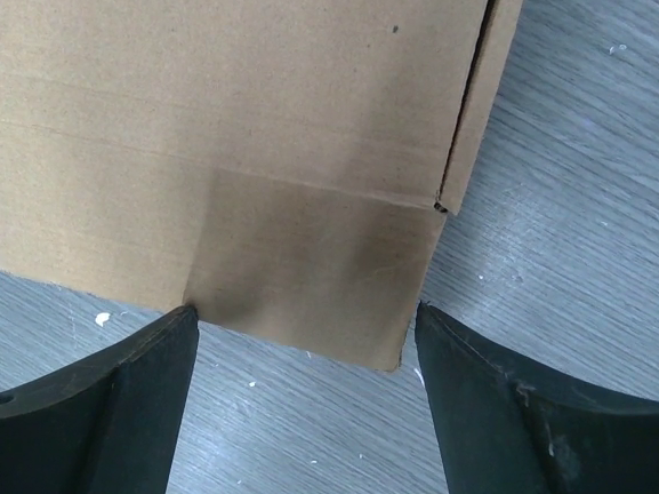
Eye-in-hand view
Estimate how far the spot at pixel 604,315 lies from the spot at pixel 544,242 in the physical scene.
Roughly 0.037 metres
closer one? the spot at pixel 252,359 / the spot at pixel 461,460
The spot at pixel 461,460
Range to the spot at pixel 544,242?
Roughly 0.167 metres
Please determine how far apart the spot at pixel 265,210 and the spot at pixel 461,460 are.
Roughly 0.081 metres
I'd like the distance from the camera to the spot at pixel 330,234.
Roughly 0.125 metres
